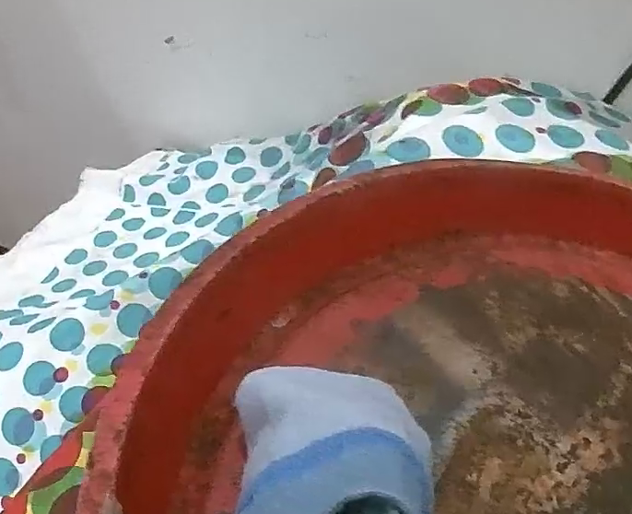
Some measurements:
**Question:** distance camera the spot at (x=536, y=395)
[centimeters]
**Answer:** 19.5 centimeters

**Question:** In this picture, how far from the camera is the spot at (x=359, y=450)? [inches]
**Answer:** 4.6 inches

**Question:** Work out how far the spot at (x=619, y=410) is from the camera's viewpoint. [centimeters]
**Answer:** 18.9 centimeters

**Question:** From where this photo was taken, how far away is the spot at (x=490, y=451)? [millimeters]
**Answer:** 175 millimeters

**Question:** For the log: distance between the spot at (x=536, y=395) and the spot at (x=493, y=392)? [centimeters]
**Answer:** 1.7 centimeters

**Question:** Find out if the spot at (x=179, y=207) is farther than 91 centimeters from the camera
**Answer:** no

